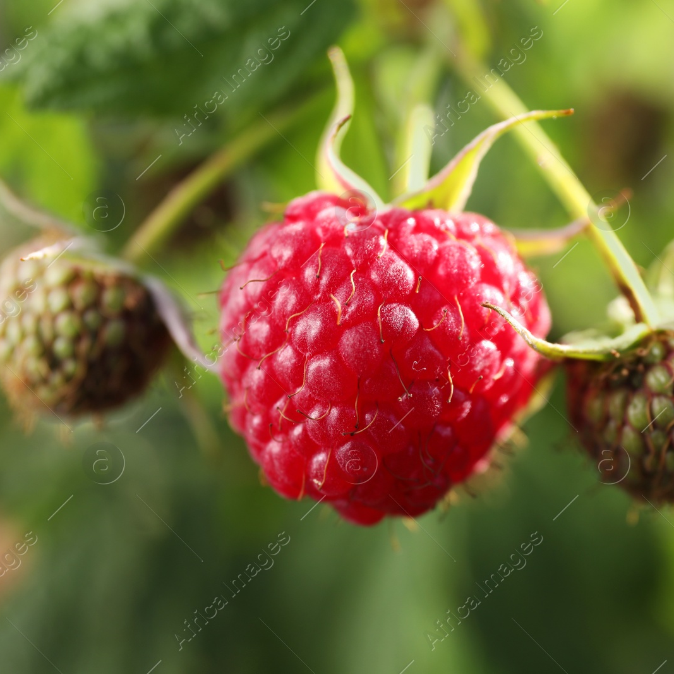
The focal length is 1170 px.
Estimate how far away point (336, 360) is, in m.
0.064
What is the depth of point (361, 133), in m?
0.095
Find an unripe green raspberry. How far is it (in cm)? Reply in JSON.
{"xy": [671, 414], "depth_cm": 7.0}
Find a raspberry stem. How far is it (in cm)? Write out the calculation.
Pixel: (568, 191)
Opposite edges: (465, 55), (659, 318)
Span in the image = √((659 - 465)² + (318 - 55)²) = 327 px
Real span ≈ 2.1 cm
Depth = focal length × real span / span in the image = 1170 × 2.1 / 327 = 7.5 cm
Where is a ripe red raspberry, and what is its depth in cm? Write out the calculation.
Pixel: (378, 353)
Opposite edges: (253, 456), (508, 240)
Span in the image = √((508 - 253)² + (456 - 240)²) = 334 px
Real span ≈ 1.9 cm
Depth = focal length × real span / span in the image = 1170 × 1.9 / 334 = 6.7 cm
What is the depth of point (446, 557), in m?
0.112
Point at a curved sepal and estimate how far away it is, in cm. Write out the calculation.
Pixel: (467, 167)
Opposite edges: (412, 209), (571, 110)
Span in the image = √((571 - 412)² + (209 - 110)²) = 187 px
Real span ≈ 1.1 cm
Depth = focal length × real span / span in the image = 1170 × 1.1 / 187 = 6.9 cm
